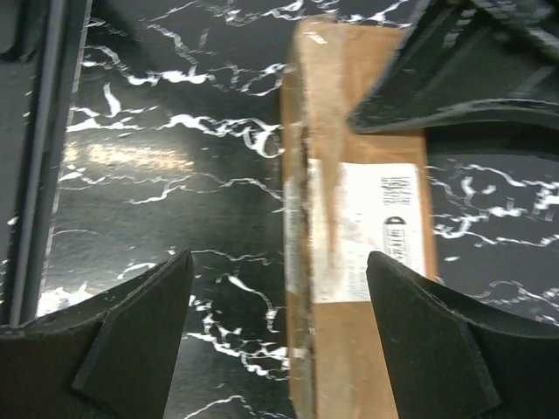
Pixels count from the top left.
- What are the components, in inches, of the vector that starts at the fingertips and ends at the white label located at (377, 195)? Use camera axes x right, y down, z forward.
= (2.1, -1.1, 1.5)
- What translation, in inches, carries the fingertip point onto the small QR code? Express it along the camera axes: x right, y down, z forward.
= (2.6, -1.3, 1.6)
